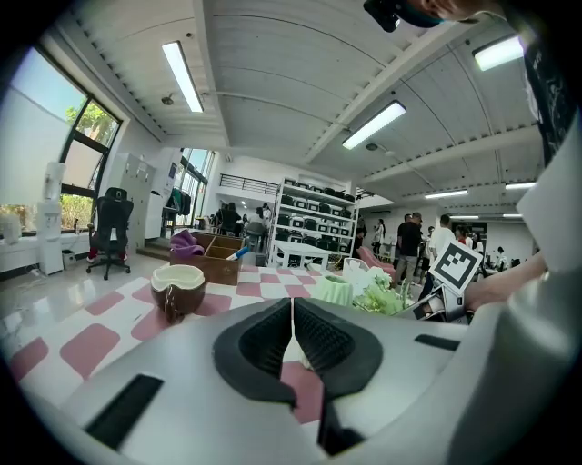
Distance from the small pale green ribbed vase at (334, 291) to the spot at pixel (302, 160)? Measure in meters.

about 3.65 metres

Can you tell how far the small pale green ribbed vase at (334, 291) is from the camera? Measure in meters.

about 0.13 metres

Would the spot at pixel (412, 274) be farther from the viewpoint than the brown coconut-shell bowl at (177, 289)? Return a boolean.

true

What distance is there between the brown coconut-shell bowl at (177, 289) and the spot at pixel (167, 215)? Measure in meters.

about 4.66 metres

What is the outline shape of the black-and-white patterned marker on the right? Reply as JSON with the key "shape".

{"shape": "square"}

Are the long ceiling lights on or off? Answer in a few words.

They are on.

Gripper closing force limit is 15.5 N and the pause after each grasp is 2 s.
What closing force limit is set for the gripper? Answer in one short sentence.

The gripper's closing force limit is 15.5 N.

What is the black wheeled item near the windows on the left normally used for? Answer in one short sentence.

It is normally used for sitting on, such as at a desk.

